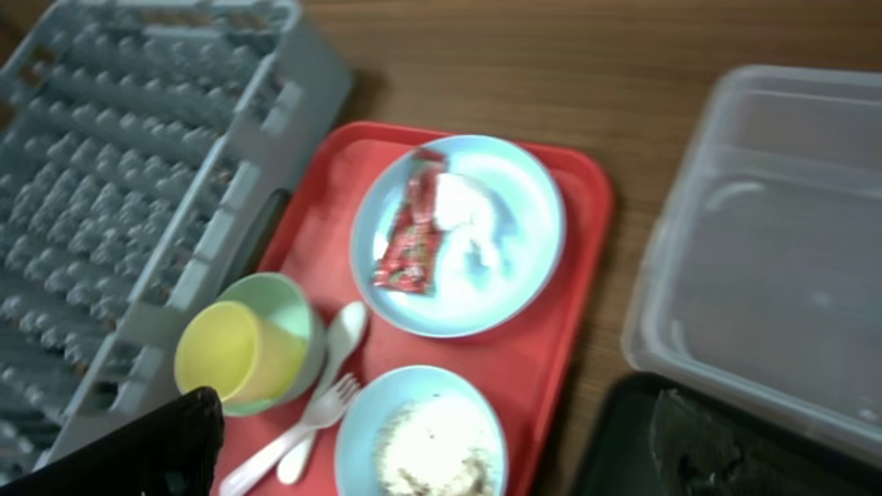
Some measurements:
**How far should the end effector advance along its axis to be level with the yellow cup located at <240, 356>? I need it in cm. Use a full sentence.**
The remaining forward travel before the fingers are even with the yellow cup located at <240, 356> is 22.2 cm.

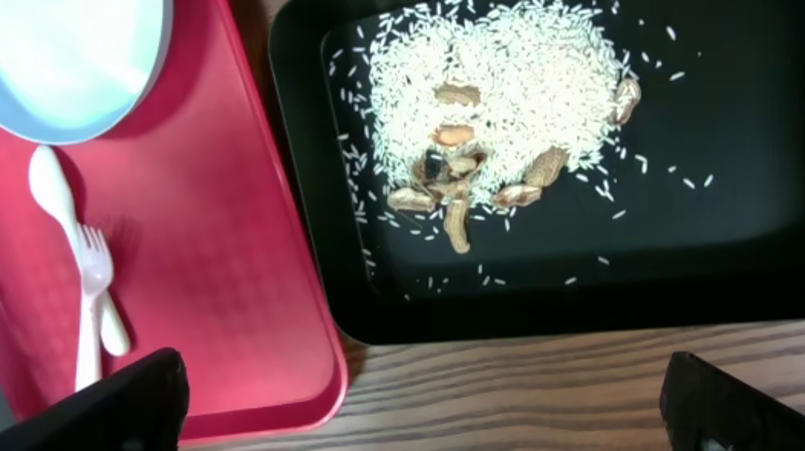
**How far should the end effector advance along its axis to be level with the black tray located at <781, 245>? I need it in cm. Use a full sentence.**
The remaining forward travel before the fingers are even with the black tray located at <781, 245> is 14.3 cm.

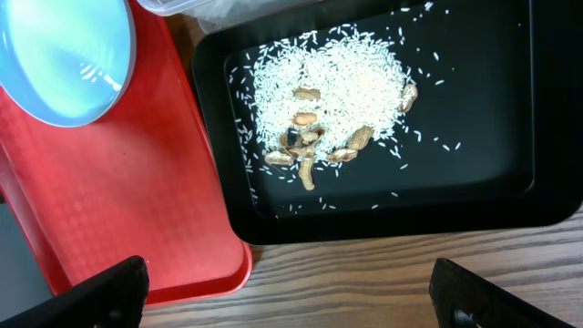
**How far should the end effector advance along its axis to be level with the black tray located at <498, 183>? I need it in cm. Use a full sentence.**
The remaining forward travel before the fingers are even with the black tray located at <498, 183> is 14.6 cm.

